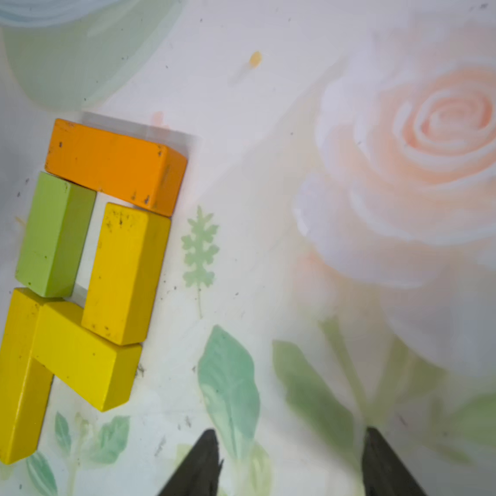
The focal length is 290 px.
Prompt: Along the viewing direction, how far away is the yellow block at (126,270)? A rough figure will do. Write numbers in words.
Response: Fourteen centimetres

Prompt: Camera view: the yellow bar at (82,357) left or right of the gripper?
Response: Left

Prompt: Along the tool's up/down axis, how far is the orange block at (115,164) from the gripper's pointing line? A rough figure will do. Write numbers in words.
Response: Up: seven centimetres

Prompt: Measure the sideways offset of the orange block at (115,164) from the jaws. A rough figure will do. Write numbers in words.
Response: Left: nine centimetres

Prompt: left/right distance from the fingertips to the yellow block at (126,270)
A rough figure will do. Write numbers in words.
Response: Left: eight centimetres

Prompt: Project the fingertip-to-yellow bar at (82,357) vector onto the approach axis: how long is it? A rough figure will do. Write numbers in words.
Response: Five centimetres

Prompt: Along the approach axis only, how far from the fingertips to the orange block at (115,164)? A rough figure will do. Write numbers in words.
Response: Eight centimetres

